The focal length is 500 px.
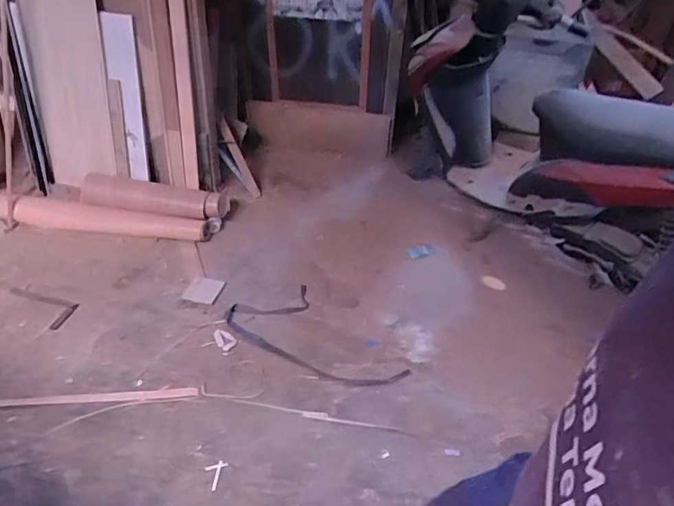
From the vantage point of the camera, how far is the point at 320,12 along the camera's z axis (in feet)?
7.99

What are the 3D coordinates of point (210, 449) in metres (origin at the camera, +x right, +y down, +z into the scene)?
(-0.376, 0.582, 1.472)

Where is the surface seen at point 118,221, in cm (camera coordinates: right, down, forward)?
(-96.0, -14.1, 218.3)

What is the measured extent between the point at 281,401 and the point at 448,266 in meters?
0.96

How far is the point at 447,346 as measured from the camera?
71.56 inches

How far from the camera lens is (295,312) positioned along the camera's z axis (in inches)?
74.24

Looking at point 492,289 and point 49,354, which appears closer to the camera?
point 49,354

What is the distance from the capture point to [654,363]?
0.862 feet

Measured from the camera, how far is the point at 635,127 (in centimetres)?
200.6

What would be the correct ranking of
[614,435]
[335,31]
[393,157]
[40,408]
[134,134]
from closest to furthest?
[614,435], [40,408], [134,134], [335,31], [393,157]

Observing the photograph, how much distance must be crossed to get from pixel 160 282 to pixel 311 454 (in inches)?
37.84

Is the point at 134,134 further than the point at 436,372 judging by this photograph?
Yes

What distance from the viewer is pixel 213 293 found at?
193.3 cm

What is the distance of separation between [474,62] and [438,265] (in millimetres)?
837

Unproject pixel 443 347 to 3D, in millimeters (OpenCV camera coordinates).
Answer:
(391, 345, 1813)

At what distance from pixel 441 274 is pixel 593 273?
589 millimetres

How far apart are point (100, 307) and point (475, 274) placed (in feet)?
4.95

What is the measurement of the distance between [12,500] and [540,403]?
1.61 metres

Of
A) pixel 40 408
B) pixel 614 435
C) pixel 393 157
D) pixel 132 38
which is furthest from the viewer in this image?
pixel 393 157

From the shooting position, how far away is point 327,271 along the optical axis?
80.64 inches

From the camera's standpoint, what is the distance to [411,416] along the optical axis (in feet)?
5.25

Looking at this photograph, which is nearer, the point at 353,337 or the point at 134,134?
the point at 353,337

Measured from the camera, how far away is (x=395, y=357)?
5.726 ft
